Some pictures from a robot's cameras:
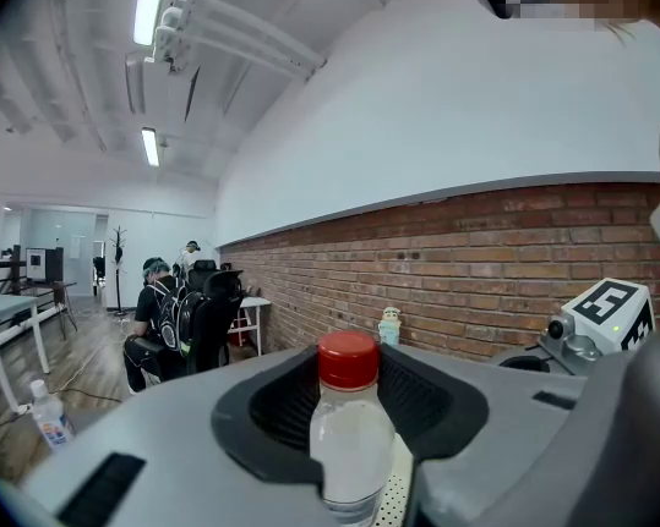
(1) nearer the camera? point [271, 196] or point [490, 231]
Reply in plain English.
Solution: I'd say point [490, 231].
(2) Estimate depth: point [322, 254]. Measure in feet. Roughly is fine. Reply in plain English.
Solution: Around 4 ft.
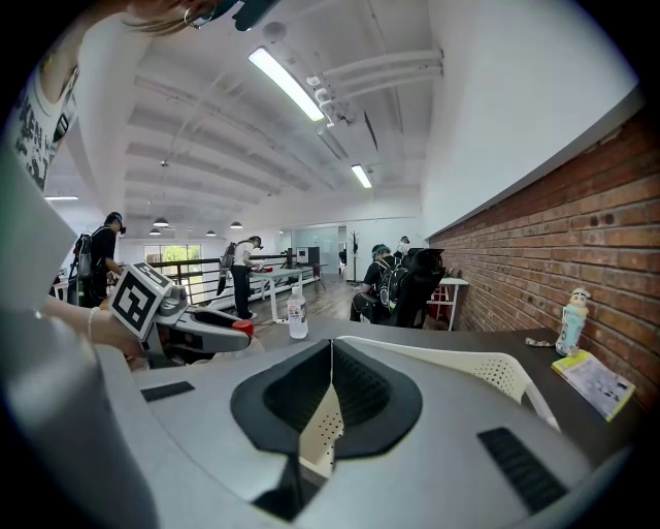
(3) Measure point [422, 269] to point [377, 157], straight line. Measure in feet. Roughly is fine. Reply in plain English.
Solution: Roughly 10 ft.
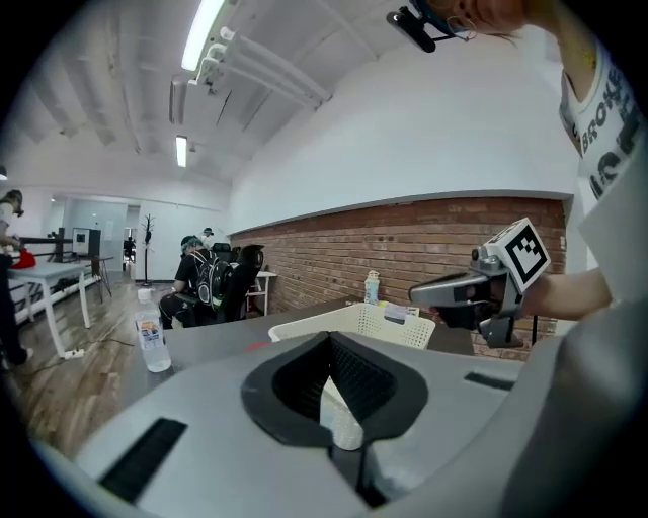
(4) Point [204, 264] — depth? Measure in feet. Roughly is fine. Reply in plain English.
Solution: Approximately 4 ft.
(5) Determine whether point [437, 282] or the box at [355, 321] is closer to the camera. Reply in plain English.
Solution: Should be point [437, 282].
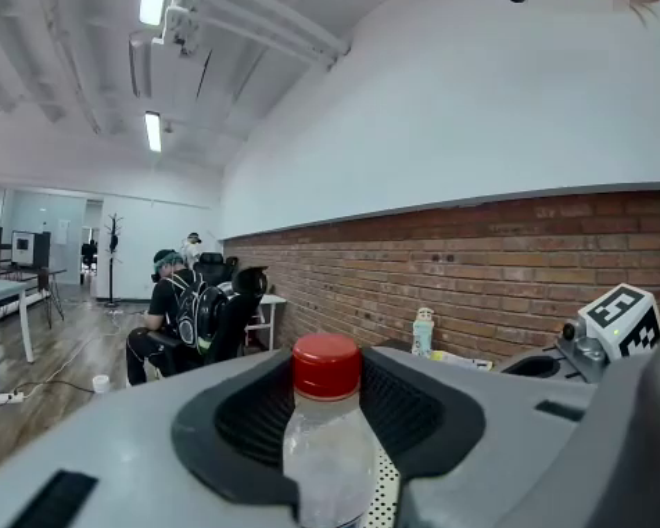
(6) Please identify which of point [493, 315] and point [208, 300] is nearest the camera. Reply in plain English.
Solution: Point [493, 315] is closest.
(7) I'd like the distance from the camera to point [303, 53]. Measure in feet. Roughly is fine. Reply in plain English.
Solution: 4 ft, roughly.
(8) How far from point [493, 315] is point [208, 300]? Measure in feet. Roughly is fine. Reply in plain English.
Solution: It comes to 5 ft.
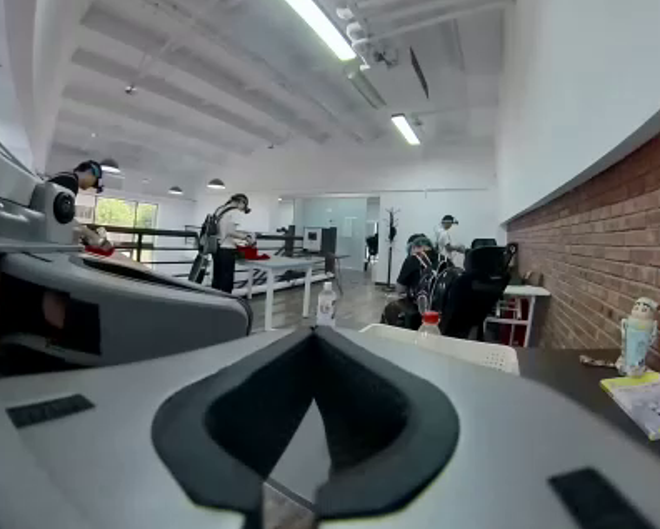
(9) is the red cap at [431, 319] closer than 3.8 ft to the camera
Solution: yes
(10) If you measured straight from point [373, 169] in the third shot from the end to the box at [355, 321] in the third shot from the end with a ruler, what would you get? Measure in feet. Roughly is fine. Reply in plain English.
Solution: Looks like 3 ft.
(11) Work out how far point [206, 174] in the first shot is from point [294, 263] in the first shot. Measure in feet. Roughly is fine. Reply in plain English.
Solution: Close to 13 ft.
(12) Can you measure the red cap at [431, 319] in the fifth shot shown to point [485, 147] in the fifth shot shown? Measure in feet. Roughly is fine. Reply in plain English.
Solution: Estimated: 17 ft.
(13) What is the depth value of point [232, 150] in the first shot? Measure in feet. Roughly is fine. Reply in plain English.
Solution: Roughly 10 ft from the viewpoint.
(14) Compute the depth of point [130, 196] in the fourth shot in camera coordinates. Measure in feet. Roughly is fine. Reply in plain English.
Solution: It's 10 ft away.
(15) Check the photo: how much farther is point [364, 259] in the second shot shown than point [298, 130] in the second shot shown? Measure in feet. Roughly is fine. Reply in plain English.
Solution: 8 ft more distance.
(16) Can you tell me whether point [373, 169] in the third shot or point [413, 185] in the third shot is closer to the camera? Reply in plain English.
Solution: That would be point [413, 185] in the third shot.
